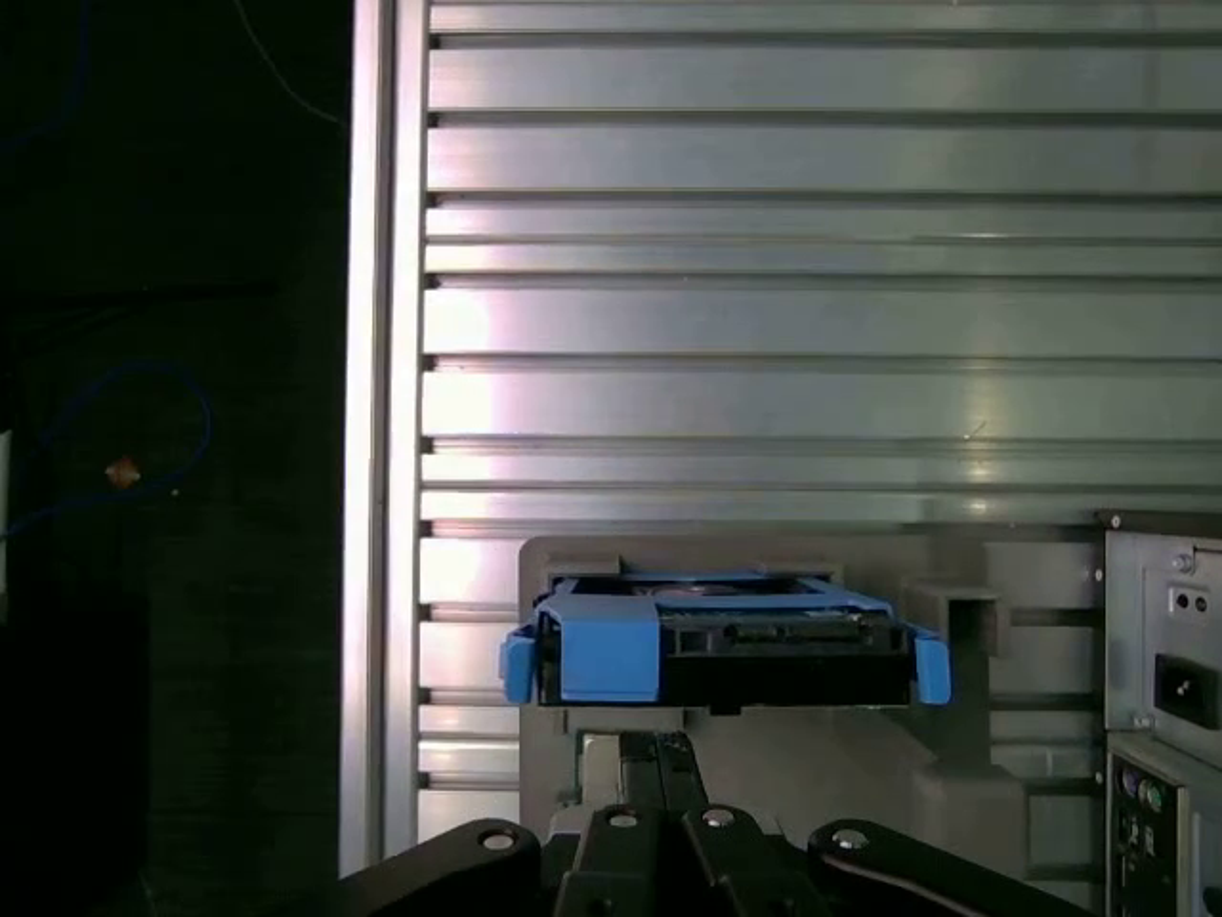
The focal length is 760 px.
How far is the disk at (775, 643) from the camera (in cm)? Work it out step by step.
Real size ≈ 11.3 cm
Edge pixels: (505, 643), (944, 643)
Apparent size = 944 − 505 = 439 px
Distance from the camera = focal length × real size / apparent size = 760 × 11.3 / 439 = 19.6 cm
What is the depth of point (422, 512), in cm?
36.1
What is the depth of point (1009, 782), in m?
0.21
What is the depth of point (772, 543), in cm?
35.6
